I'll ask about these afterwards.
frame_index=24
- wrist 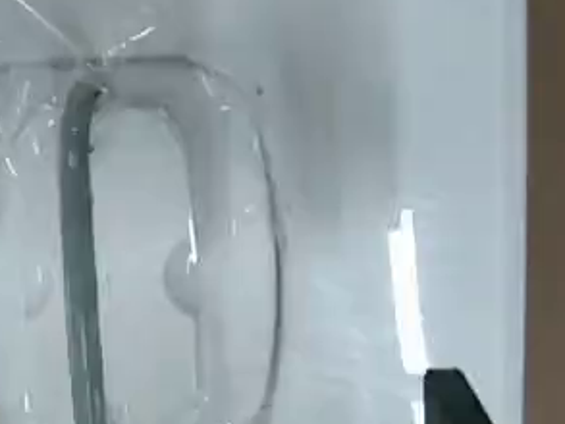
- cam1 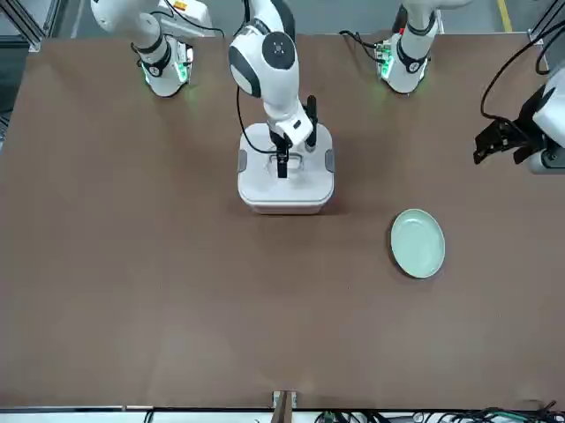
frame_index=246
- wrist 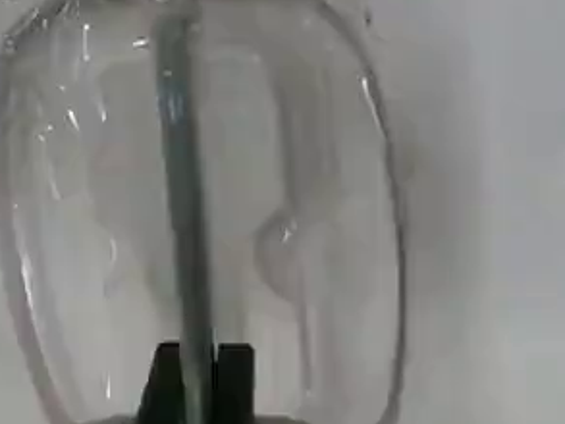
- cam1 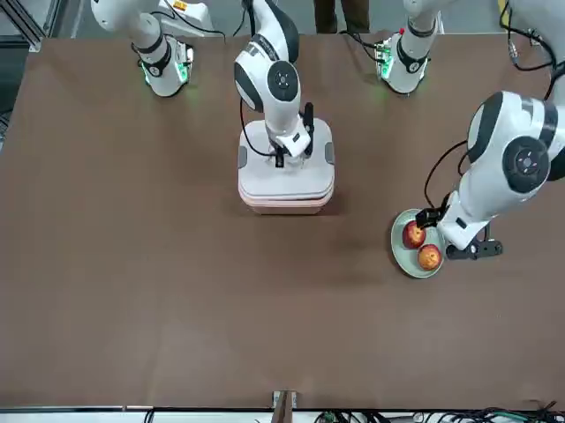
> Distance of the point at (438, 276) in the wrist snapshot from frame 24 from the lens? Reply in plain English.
The image puts the point at (438, 276) in the wrist snapshot from frame 24 at a depth of 21.5 centimetres.
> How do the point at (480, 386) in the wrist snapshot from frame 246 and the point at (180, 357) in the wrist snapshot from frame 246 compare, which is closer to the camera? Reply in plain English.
Comparing how far the point at (480, 386) in the wrist snapshot from frame 246 and the point at (180, 357) in the wrist snapshot from frame 246 are from the camera, the nearer is the point at (180, 357) in the wrist snapshot from frame 246.
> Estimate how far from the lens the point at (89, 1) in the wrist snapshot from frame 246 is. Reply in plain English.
The image puts the point at (89, 1) in the wrist snapshot from frame 246 at a depth of 15.4 centimetres.
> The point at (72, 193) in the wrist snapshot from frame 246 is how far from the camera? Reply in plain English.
From the lens, the point at (72, 193) in the wrist snapshot from frame 246 is about 16.8 centimetres away.
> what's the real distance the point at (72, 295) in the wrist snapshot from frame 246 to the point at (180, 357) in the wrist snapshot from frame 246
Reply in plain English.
distance from the point at (72, 295) in the wrist snapshot from frame 246 to the point at (180, 357) in the wrist snapshot from frame 246 is roughly 4.2 centimetres
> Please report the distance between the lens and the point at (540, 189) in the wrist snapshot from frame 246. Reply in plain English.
Measured from the camera, the point at (540, 189) in the wrist snapshot from frame 246 is 15.8 centimetres away.
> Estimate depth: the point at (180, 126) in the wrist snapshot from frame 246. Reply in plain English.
The point at (180, 126) in the wrist snapshot from frame 246 is at a depth of 16.0 centimetres.
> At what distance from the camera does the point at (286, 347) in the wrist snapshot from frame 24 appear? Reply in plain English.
From where the picture was taken, the point at (286, 347) in the wrist snapshot from frame 24 is about 21.7 centimetres away.
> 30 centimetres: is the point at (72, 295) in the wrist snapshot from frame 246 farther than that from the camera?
no
